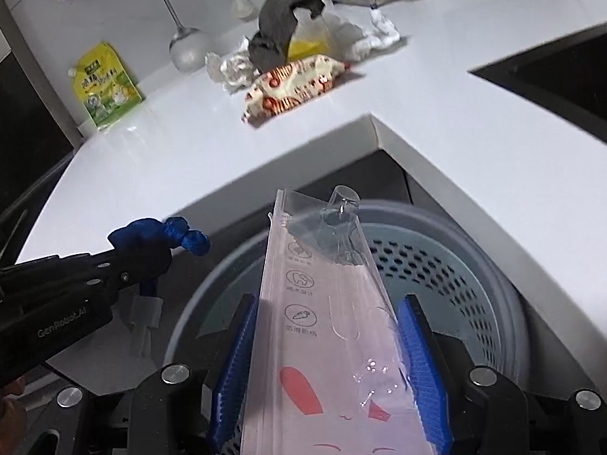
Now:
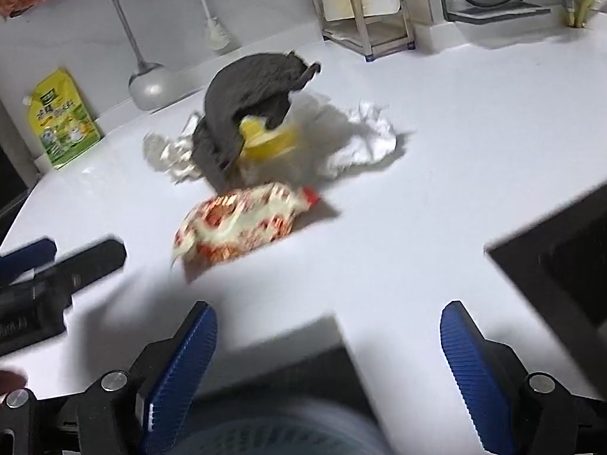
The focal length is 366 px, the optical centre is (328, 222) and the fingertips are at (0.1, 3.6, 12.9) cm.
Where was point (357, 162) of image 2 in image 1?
[374, 46]
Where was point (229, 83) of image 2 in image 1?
out of view
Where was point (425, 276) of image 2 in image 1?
[434, 105]
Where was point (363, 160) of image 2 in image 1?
[378, 45]
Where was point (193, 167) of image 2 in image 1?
[246, 76]
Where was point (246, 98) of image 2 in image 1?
out of view
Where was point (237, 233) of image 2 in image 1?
[293, 89]
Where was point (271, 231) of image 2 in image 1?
[317, 87]
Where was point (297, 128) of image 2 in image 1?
[327, 35]
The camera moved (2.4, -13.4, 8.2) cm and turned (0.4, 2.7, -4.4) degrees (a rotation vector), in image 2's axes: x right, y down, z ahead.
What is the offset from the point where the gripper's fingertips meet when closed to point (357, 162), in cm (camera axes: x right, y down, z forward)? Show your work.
Same point in image 1: (374, 46)
Lens distortion: too large to triangulate
Depth by eye ~ 28.0 cm
Right of the camera = (x - centre x) * depth / focal length = (357 - 328) * 28.0 / 366 = 2.2 cm
Down from the camera = (y - centre y) * depth / focal length = (162 - 222) * 28.0 / 366 = -4.6 cm
From the fingertips = (right, down, depth) - fingertips = (2.2, -4.6, 28.0) - (0.1, 3.6, 12.9) = (2.1, -8.2, 15.1) cm
Between the fingers? no
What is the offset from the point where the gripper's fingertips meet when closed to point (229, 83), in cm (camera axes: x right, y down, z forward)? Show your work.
Same point in image 1: out of view, so can't triangulate
Depth by eye ~ 23.6 cm
Right of the camera ~ -6.9 cm
Down from the camera ~ -9.8 cm
From the fingertips = (right, down, depth) - fingertips = (-6.9, -9.8, 23.6) - (0.1, 3.6, 12.9) = (-7.0, -13.4, 10.7) cm
Between the fingers? no
